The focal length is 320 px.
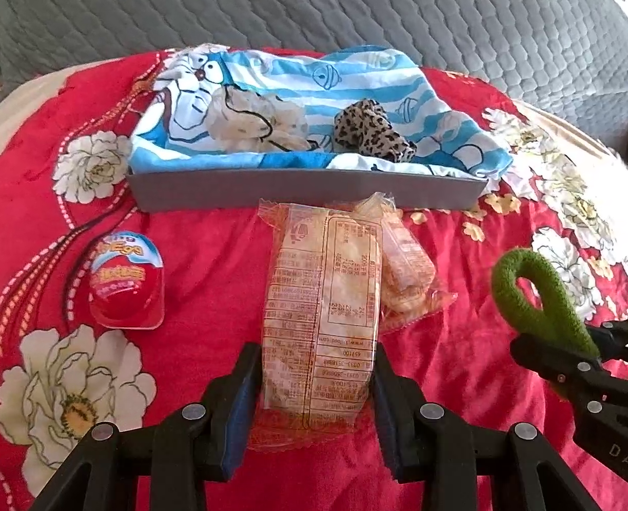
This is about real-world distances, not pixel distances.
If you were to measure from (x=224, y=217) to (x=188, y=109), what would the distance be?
15.1 centimetres

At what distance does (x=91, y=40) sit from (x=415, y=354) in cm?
72.2

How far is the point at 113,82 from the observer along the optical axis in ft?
1.08

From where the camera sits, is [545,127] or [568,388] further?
[545,127]

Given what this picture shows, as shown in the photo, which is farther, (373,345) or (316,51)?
(316,51)

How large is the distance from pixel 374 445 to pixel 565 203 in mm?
374

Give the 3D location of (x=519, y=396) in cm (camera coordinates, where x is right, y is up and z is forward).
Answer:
(13.5, -9.1, 16.0)

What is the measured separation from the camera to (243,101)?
0.24 m

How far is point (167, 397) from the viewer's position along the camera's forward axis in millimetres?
149

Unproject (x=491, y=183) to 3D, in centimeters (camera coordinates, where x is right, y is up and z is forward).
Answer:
(18.7, 7.8, 29.2)

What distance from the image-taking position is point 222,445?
0.07 m

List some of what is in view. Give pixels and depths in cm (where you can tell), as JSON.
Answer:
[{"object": "leopard scrunchie", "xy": [370, 128], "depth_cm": 24.4}, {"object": "blue striped cartoon cloth", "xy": [301, 81], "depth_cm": 35.7}, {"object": "red egg-shaped candy pack", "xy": [129, 284], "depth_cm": 15.6}, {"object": "cream scrunchie", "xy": [255, 120], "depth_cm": 23.1}, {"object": "long clear-orange snack packet", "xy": [321, 307]}, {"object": "grey tray", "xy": [301, 189], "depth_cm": 23.2}]

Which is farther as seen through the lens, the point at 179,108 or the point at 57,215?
the point at 179,108

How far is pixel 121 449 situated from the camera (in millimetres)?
59

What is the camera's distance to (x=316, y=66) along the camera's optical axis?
1.121 feet

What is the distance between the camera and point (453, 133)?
26.8 centimetres

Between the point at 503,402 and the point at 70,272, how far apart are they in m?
0.31

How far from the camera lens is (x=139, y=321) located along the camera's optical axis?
15.9 cm
